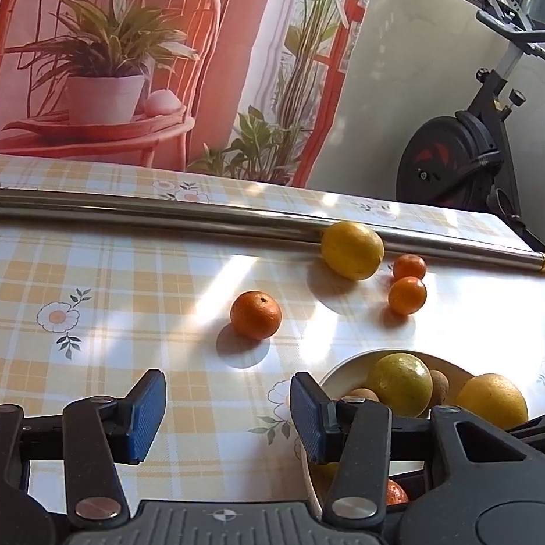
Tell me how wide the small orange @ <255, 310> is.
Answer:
3.8 cm.
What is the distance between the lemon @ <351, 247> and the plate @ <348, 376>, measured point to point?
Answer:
14.4 cm.
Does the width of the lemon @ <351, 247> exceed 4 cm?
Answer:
Yep.
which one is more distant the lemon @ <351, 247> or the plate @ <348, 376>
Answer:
The lemon.
